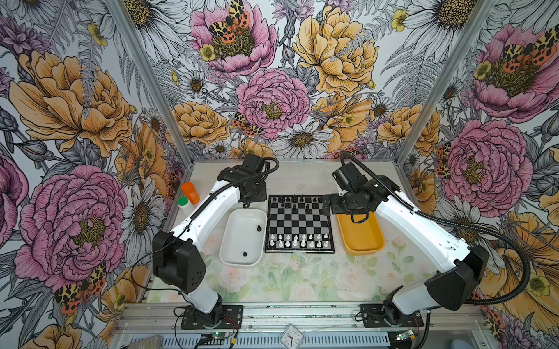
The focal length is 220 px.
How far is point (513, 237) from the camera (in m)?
0.659
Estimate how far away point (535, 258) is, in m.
0.603
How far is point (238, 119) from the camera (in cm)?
109.0
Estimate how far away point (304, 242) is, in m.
0.889
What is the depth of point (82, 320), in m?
0.612
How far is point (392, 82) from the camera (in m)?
0.958
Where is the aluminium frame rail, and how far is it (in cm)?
(152, 318), 76.3 cm
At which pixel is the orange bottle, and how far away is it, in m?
(189, 189), 0.994 m
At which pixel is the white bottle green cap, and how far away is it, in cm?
(185, 207), 95.0 cm
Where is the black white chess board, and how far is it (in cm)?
(294, 223), 98.1 cm
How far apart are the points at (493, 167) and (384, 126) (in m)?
0.502
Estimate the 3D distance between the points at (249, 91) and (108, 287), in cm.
88.5
